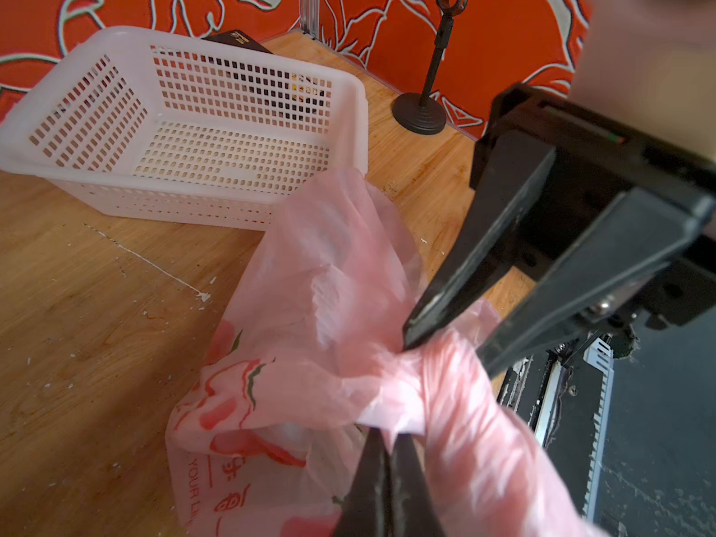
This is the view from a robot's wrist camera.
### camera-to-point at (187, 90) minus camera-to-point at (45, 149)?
12.1 centimetres

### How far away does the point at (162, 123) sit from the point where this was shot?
49.0 centimetres

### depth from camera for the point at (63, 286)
35.8 centimetres

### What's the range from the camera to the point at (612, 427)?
34.8 centimetres

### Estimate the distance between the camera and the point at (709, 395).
38.4 centimetres

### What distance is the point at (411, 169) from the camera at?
53.1 centimetres

